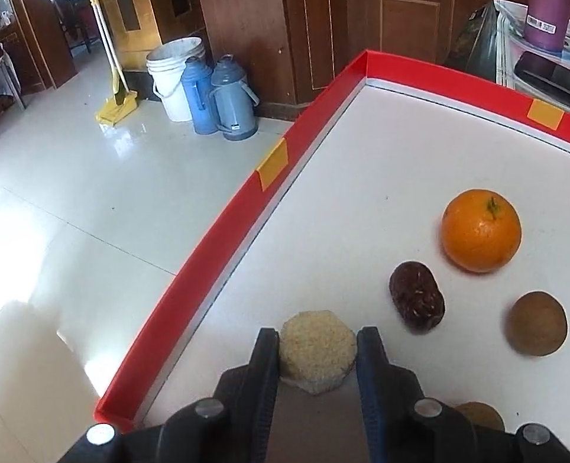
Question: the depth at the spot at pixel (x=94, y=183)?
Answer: The spot at pixel (x=94, y=183) sits about 158.3 centimeters away.

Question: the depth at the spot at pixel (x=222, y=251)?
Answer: The spot at pixel (x=222, y=251) sits about 14.4 centimeters away.

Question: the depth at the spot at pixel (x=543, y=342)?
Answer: The spot at pixel (x=543, y=342) sits about 10.3 centimeters away.

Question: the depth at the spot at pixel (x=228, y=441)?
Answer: The spot at pixel (x=228, y=441) sits about 7.1 centimeters away.

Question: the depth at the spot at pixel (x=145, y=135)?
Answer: The spot at pixel (x=145, y=135) sits about 177.3 centimeters away.

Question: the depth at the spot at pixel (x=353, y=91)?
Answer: The spot at pixel (x=353, y=91) sits about 22.8 centimeters away.

